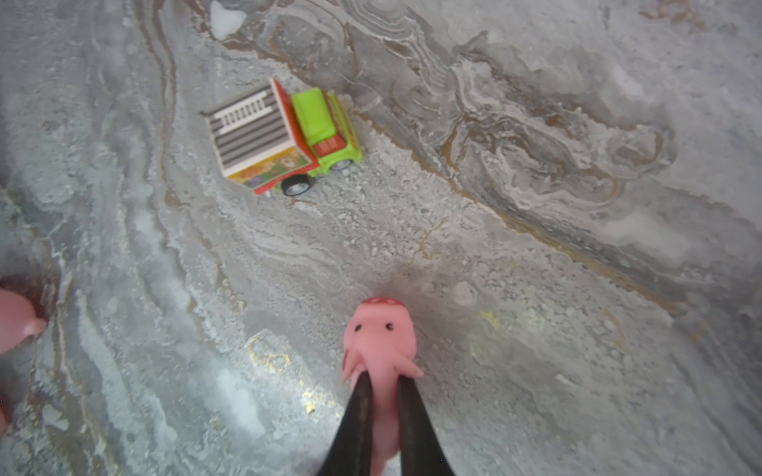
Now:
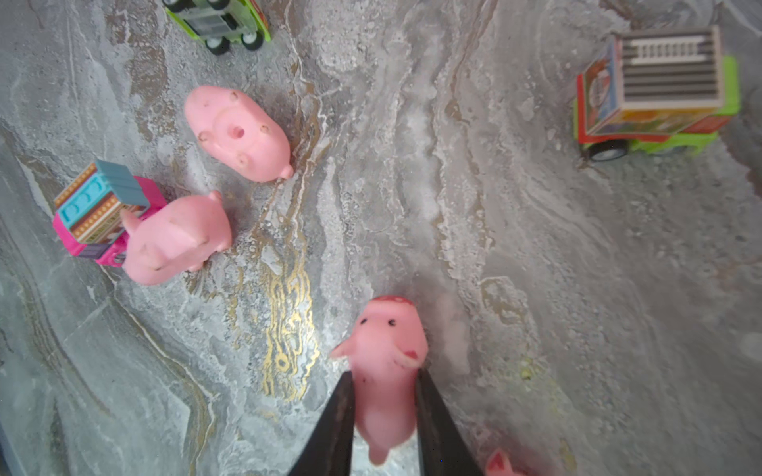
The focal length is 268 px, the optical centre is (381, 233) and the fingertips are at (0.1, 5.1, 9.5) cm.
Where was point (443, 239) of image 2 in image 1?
[202, 321]
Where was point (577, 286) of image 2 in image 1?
[323, 309]
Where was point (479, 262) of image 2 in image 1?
[239, 327]
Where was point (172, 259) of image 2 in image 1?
out of view
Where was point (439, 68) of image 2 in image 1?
[147, 164]
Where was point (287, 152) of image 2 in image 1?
[27, 306]
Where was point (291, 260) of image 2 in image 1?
[74, 409]
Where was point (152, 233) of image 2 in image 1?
out of view
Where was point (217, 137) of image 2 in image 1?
out of view
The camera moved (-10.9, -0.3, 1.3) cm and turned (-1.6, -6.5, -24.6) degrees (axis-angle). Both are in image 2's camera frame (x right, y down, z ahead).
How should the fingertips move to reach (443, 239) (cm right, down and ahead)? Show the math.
Match in image 1: (202, 321)
Lens distortion: small
Without the rotation = (202, 321) rotated by (1.6, 6.5, 24.6) degrees = (226, 237)
Parallax in x = 226 - 443 = -217 px
Pixels from centre = 226 - 381 = -155 px
Depth = (focal length × move right - pixels from centre × move ahead) / parallax = (268 × (-10.9) - (-155) × 1.3) / (-217) = (-2921.2 - (-201.5)) / (-217) = -2719.7 / (-217) = 12.5 cm
Right of the camera = (x - centre x) × depth / focal length = (443 - 381) × 12.5 / 268 = 2.9 cm
Down from the camera = (y - centre y) × depth / focal length = (239 - 233) × 12.5 / 268 = 0.3 cm
Offset = (right, down, depth) - fingertips = (2.9, 0.3, 12.5) - (0.1, 5.1, 9.5) = (2.8, -4.8, 3.0) cm
If I closed now, would that point be between the fingertips? no
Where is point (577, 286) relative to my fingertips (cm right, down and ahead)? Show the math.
Match in image 1: (323, 309)
Lens distortion: small
Without the rotation = (323, 309) rotated by (1.6, 6.5, 24.6) degrees = (330, 276)
Parallax in x = 330 - 577 = -247 px
Pixels from centre = 330 - 381 = -51 px
Depth = (focal length × move right - pixels from centre × move ahead) / parallax = (268 × (-10.9) - (-51) × 1.3) / (-247) = (-2921.2 - (-66.3)) / (-247) = -2854.9 / (-247) = 11.6 cm
Right of the camera ≈ 8.5 cm
Down from the camera ≈ 2.1 cm
Offset = (right, down, depth) - fingertips = (8.5, 2.1, 11.6) - (0.1, 5.1, 9.5) = (8.4, -3.0, 2.1) cm
If I closed now, would that point be between the fingertips? no
